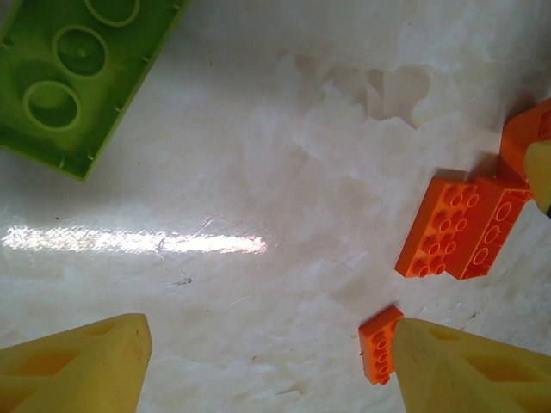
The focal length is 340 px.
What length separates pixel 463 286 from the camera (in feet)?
0.895

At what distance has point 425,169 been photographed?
187 millimetres

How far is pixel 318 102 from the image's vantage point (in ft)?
0.454

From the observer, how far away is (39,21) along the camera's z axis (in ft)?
0.269

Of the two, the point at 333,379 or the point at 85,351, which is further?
the point at 333,379

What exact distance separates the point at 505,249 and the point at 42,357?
1.050ft

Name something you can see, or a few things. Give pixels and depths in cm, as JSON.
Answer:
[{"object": "lime green lego", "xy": [65, 72], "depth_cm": 8.8}]

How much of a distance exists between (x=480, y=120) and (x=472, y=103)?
0.052ft

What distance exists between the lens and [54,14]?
83 mm

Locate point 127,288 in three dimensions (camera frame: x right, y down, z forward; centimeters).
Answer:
(-5.7, 3.2, 13.6)

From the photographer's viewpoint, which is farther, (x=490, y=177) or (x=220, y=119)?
(x=490, y=177)

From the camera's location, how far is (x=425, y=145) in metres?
0.179

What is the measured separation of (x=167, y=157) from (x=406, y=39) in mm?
112

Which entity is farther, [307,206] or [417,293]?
[417,293]

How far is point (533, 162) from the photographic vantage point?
0.178 metres

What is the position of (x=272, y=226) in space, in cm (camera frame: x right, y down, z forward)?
(0.1, 0.8, 15.6)

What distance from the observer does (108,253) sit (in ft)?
0.413

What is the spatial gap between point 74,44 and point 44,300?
0.090 m
